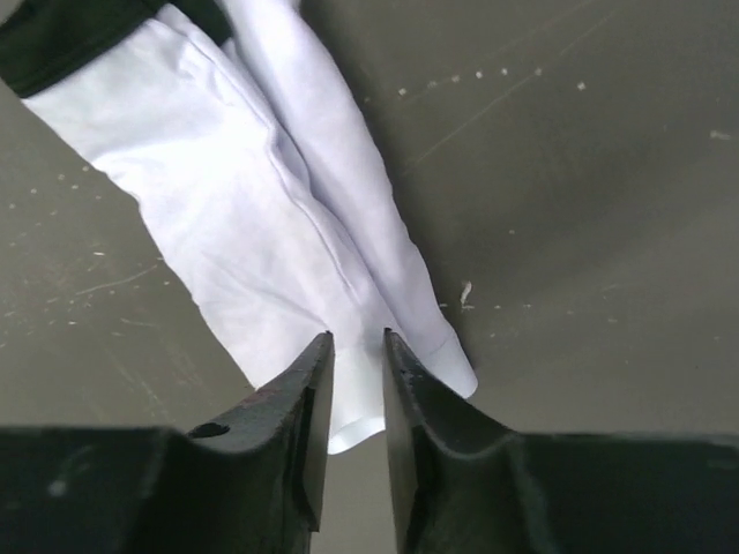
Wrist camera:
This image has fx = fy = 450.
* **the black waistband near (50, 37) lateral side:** Left.
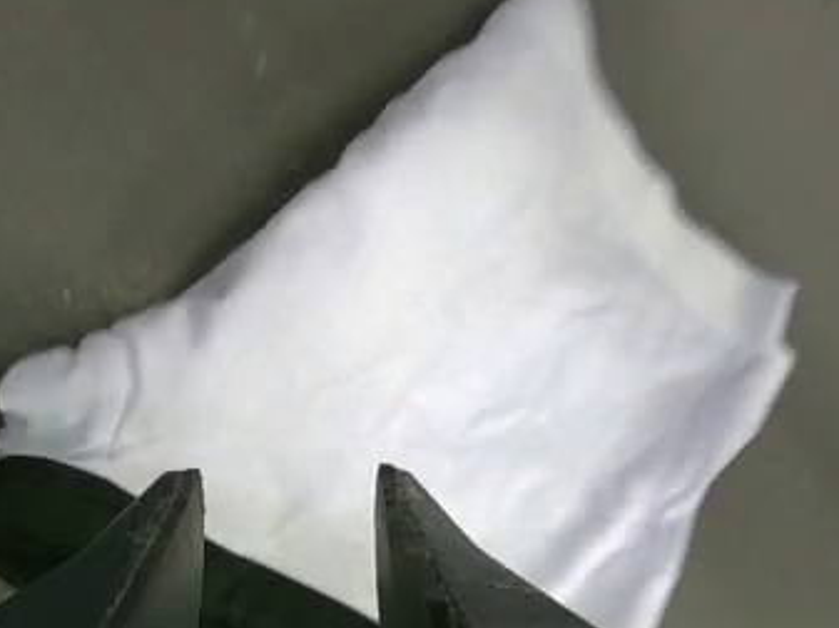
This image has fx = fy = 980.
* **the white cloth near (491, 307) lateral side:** Right.
